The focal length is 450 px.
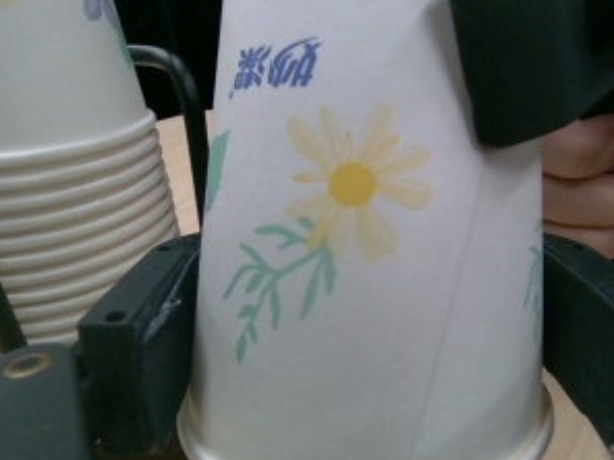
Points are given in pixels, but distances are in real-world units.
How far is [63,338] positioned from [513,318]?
12.3 cm

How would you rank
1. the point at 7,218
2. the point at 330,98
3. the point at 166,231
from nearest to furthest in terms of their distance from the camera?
the point at 330,98
the point at 7,218
the point at 166,231

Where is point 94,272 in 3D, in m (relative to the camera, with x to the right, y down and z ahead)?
(-0.061, 0.012, 0.130)

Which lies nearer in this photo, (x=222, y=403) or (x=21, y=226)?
(x=222, y=403)

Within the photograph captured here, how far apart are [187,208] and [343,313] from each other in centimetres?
31.4

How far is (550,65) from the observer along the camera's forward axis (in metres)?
0.056

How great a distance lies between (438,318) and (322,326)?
0.051 feet

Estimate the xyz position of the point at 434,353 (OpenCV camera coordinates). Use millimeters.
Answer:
(17, 17, 60)

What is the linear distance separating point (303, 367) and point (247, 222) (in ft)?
0.071

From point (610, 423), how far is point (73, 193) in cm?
12.5

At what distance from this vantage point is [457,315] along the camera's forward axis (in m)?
0.060

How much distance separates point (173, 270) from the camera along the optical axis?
0.081m

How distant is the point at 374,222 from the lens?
0.057 m

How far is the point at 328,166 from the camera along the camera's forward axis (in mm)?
57

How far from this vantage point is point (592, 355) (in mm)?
66

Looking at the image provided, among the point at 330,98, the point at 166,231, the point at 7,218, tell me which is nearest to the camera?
the point at 330,98

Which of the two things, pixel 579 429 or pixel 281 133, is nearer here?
pixel 281 133

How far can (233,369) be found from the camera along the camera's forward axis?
68 mm

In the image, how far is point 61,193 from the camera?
117mm

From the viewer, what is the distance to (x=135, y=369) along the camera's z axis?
0.211 ft

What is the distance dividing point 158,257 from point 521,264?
62 mm

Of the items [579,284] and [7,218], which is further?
[7,218]

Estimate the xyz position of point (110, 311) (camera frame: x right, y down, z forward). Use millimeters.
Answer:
(-29, 12, 67)
